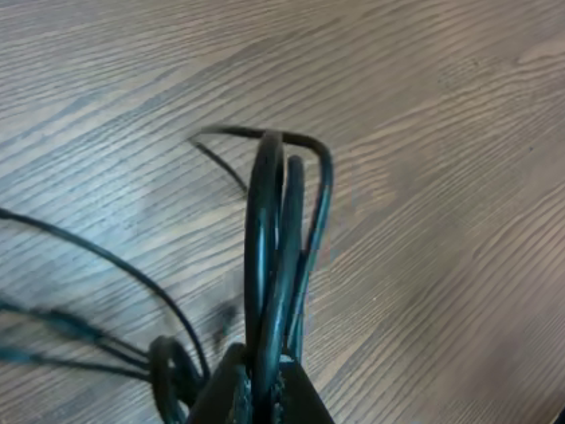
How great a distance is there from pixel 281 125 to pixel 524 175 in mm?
321

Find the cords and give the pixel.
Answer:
(273,212)

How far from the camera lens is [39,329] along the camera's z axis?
0.284 m

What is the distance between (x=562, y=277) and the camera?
0.523 meters

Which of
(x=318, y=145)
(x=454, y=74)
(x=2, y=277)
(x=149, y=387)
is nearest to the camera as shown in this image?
(x=2, y=277)

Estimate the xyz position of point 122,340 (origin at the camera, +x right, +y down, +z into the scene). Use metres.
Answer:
(-0.114, 0.091, 0.305)

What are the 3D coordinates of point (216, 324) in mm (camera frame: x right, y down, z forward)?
(-51, 87, 336)

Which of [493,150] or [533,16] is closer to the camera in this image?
[493,150]

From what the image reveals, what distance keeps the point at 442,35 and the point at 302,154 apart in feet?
0.843

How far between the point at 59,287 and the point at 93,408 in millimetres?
85

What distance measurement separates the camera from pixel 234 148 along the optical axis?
371 millimetres

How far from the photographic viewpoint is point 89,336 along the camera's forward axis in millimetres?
296

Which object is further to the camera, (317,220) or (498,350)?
(498,350)

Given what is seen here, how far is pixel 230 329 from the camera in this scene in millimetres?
340

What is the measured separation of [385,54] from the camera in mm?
469

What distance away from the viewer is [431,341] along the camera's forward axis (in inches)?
16.61

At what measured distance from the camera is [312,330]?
370mm

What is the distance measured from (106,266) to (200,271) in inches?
2.74
